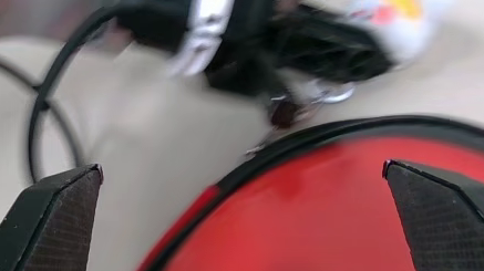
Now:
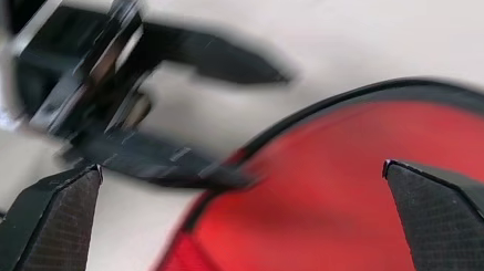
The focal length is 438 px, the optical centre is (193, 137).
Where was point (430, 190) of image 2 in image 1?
on the gripper
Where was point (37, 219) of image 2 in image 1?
on the gripper
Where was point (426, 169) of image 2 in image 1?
on the gripper
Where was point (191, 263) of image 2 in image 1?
out of view
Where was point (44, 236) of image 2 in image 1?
on the gripper
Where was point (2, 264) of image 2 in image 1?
on the gripper
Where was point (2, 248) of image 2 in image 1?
on the gripper
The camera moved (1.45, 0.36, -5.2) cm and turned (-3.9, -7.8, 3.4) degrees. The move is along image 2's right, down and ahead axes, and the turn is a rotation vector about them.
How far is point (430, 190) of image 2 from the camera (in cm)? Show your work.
In image 1: it moves with the camera, so can't triangulate
Depth by eye: about 8.5 cm
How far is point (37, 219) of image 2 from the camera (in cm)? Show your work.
In image 1: it moves with the camera, so can't triangulate
Depth by eye: about 7.2 cm
